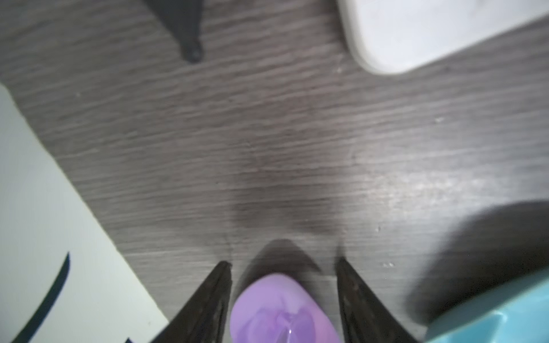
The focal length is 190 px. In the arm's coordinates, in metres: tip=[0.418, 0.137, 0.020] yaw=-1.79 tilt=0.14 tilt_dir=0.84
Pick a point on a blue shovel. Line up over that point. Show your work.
Blue shovel: pixel (490, 312)
Going straight down, the gripper lands at: (280, 273)
Gap right in the image ≈ 0.087 m
Gap up in the image ≈ 0.001 m
Image right, in the arm's axes = (cos(yaw), sin(yaw)) = (cos(-1.79), sin(-1.79)) = (-0.217, -0.976)
Image up, in the arm's axes = (-sin(yaw), cos(yaw)) = (0.976, -0.217)
Move = gap right × image right + gap up × image up = 0.087 × (-0.217, -0.976) + 0.001 × (0.976, -0.217) = (-0.018, -0.085) m
New position = tip + move = (0.418, 0.137) + (-0.018, -0.085) = (0.400, 0.052) m
Distance to move = √((-0.018)² + (-0.085)²) = 0.087 m
Lined up to begin with (within 0.02 m)? 0.087 ≥ 0.02, so no
